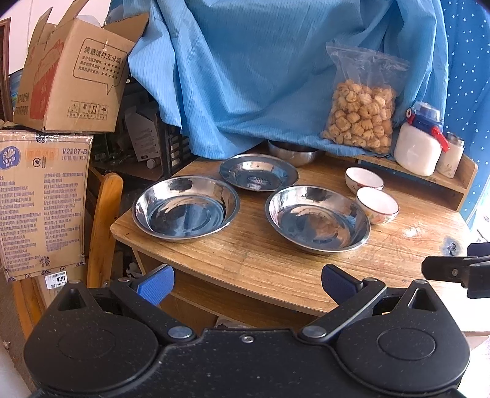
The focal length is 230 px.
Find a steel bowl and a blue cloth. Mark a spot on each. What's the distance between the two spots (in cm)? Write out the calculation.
Steel bowl: pixel (186, 208), depth ~ 40.1 cm
Blue cloth: pixel (239, 73), depth ~ 48.1 cm
Difference across the image ~ 33.5 cm
Depth difference = 48.1 - 40.1 = 8.0 cm
Total distance = sqrt(difference across the image**2 + depth difference**2) = sqrt(33.5**2 + 8.0**2) = 34.4 cm
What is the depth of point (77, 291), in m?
0.073
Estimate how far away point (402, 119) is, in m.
0.401
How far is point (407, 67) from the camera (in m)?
0.341
